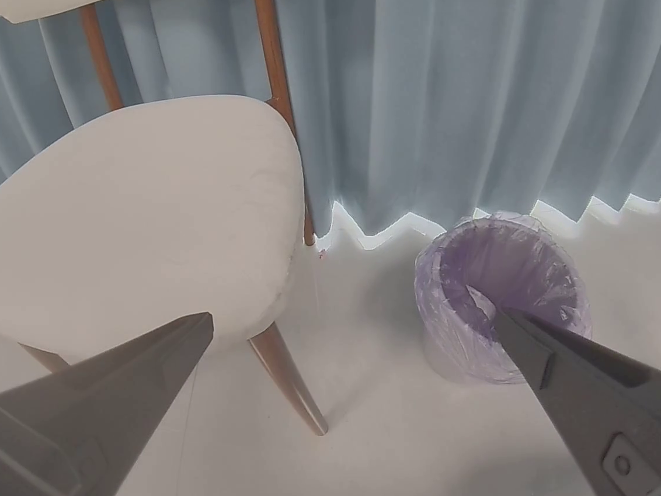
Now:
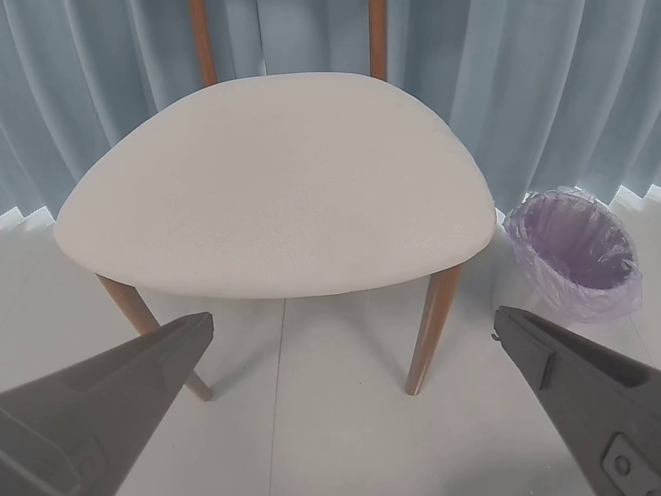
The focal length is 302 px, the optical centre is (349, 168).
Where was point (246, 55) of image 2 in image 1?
[150, 78]
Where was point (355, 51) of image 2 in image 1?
[261, 67]
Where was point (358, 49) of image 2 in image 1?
[261, 65]
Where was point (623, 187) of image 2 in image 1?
[596, 199]
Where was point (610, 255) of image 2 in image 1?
[549, 297]
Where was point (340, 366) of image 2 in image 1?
[250, 396]
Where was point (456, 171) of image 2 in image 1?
[243, 231]
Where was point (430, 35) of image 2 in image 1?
[345, 44]
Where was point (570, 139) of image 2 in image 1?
[523, 152]
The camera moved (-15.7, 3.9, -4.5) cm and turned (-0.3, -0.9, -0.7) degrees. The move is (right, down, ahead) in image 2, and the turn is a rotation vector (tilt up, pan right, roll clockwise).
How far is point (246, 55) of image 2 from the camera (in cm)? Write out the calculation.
Same point in image 1: (150, 78)
Lens distortion: too large to triangulate
Estimated depth ≈ 51.0 cm
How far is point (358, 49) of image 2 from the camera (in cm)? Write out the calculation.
Same point in image 1: (261, 65)
Lens distortion: small
With the camera's turn undone = (261, 65) rotated by (0.3, 0.9, 0.7) degrees = (267, 63)
Parallax in x = 267 - 358 = -91 px
Pixels from centre = 267 - 349 = -82 px
Depth = (focal length * move right - pixels from centre * move ahead) / parallax = (302 * (-15.7) - (-82) * (-4.5)) / (-91) = (-4741.4 - 369) / (-91) = -5110.4 / (-91) = 56.2 cm
